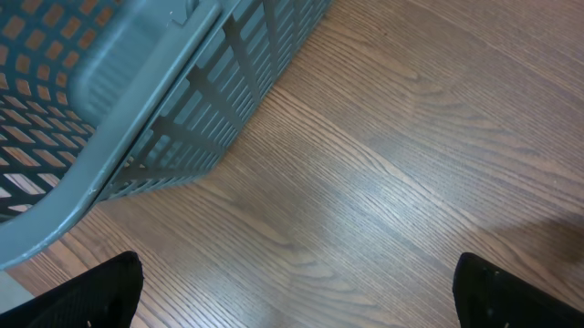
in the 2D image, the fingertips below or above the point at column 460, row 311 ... above
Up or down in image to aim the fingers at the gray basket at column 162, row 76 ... up
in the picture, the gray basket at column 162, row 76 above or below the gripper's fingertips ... above
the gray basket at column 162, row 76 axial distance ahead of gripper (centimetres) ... 7.2
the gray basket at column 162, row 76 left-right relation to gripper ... left
